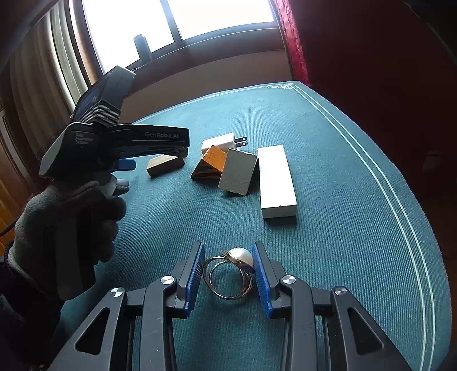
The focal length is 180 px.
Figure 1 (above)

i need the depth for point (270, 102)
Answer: 338 mm.
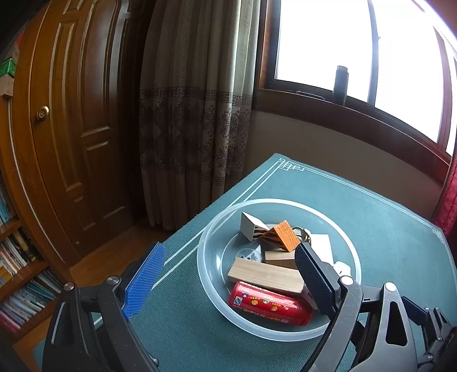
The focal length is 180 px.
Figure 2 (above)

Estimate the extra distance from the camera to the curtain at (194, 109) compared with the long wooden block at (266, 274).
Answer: 565 mm.
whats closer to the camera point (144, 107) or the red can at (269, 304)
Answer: The red can at (269, 304).
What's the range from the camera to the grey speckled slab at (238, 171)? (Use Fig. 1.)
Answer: 171 mm.
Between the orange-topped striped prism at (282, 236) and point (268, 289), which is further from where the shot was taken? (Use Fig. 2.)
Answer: The orange-topped striped prism at (282, 236).
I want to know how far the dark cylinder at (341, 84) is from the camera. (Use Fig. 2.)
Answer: 523 mm.
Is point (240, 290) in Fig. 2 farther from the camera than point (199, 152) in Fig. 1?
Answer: No.
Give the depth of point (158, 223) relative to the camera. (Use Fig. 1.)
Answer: 177 mm.
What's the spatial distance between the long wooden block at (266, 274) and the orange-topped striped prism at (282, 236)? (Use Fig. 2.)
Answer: 63 mm.
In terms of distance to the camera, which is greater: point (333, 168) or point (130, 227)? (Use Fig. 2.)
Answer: Point (130, 227).
